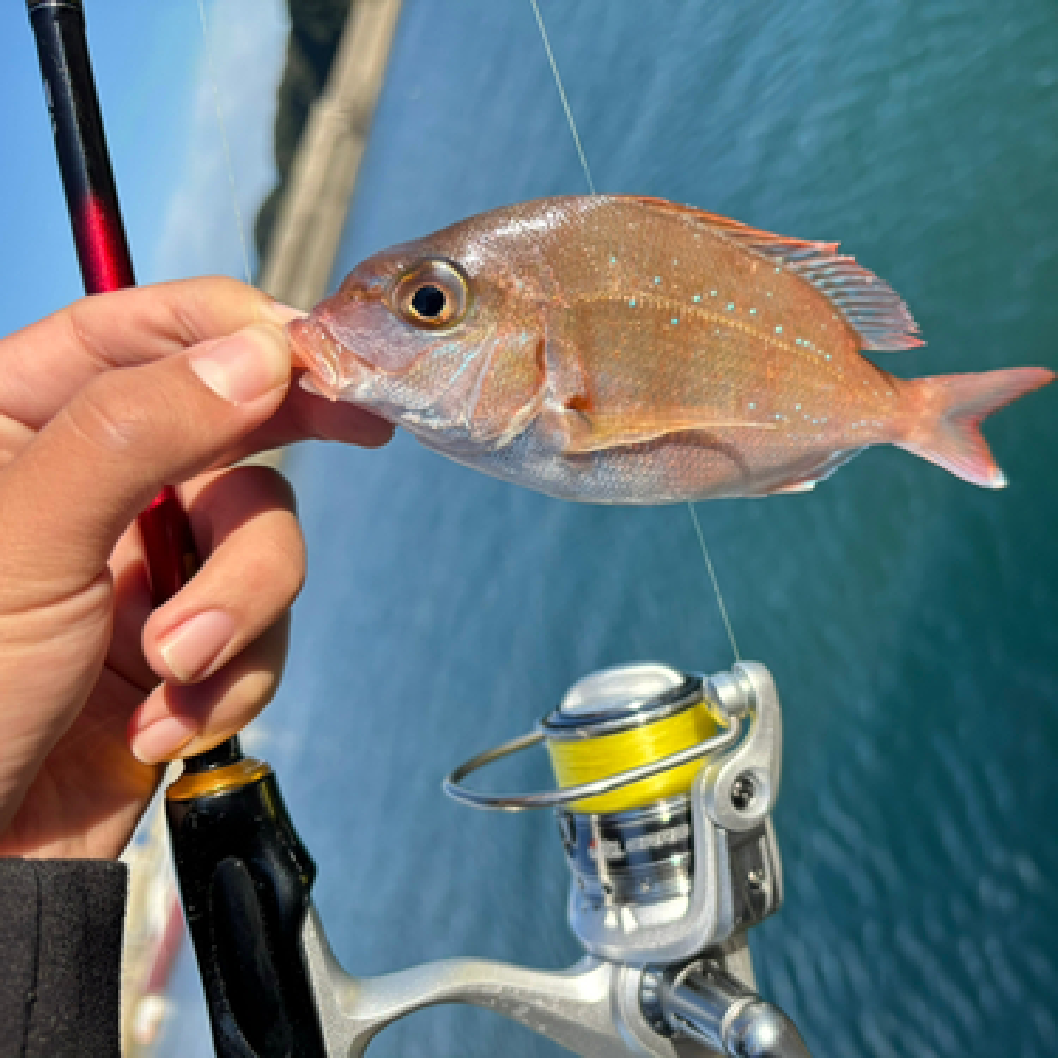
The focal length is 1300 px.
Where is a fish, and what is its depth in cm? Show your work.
Pixel: (639, 354)
Endpoints: (289, 325), (1045, 382)
Apparent span = √((1045 − 289)² + (382 − 325)²) = 758 px
Physical span ≈ 13.5 cm
Depth = focal length × physical span ÷ apparent span = 1300 × 13.5 ÷ 758 = 23.2 cm
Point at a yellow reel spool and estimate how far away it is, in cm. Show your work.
Pixel: (633, 754)
Endpoints: (557, 782), (720, 729)
Apparent span = √((720 − 557)² + (782 − 729)²) = 171 px
Physical span ≈ 4.5 cm
Depth = focal length × physical span ÷ apparent span = 1300 × 4.5 ÷ 171 = 34.2 cm
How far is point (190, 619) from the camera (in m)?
0.265
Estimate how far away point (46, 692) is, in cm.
24.5
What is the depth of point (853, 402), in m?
0.243
